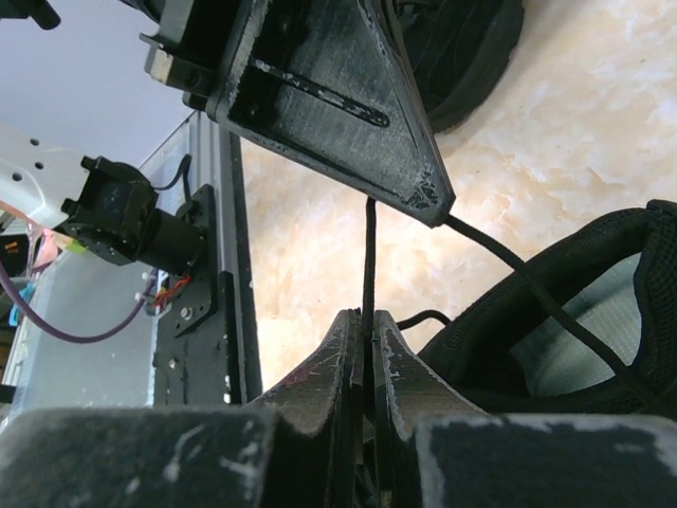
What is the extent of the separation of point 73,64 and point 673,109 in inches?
28.77

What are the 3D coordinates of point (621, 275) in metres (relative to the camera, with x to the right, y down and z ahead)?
(0.102, 0.008, 0.155)

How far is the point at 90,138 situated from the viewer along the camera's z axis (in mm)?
766

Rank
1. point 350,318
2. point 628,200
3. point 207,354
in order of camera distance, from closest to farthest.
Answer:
point 350,318 < point 628,200 < point 207,354

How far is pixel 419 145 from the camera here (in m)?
0.146

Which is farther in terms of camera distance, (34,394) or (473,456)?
(34,394)

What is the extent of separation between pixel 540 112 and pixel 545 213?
82 mm

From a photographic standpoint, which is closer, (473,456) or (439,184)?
(473,456)

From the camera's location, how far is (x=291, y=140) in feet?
0.535

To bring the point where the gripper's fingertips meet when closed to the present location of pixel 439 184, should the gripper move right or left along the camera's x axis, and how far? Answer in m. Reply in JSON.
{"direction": "right", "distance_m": 0.023}

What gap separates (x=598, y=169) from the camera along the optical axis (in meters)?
0.269

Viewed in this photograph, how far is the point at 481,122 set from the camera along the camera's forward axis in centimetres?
34.8

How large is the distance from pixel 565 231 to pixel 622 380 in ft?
0.486

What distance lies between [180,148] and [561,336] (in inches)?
26.18

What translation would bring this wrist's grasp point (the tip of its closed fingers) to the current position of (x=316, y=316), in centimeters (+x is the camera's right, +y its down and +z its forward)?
(-2.7, 3.1, 24.0)

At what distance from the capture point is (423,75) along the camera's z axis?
332mm

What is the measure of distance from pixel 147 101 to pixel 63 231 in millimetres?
358

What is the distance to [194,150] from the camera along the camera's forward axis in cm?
69.6

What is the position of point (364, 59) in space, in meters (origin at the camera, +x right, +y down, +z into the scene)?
(0.009, -0.064, 0.150)

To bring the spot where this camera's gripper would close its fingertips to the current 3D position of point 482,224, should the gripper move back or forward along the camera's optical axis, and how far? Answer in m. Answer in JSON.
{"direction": "forward", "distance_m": 0.162}

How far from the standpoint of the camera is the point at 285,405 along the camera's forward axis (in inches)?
2.97

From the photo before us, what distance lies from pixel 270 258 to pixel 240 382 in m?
0.122

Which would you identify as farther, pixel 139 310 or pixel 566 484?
pixel 139 310

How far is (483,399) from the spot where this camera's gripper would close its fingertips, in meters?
0.054

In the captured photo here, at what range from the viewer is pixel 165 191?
0.704 meters

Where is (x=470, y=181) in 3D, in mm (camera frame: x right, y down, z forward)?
(98, -54, 333)

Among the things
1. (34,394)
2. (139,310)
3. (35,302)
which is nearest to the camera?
(139,310)
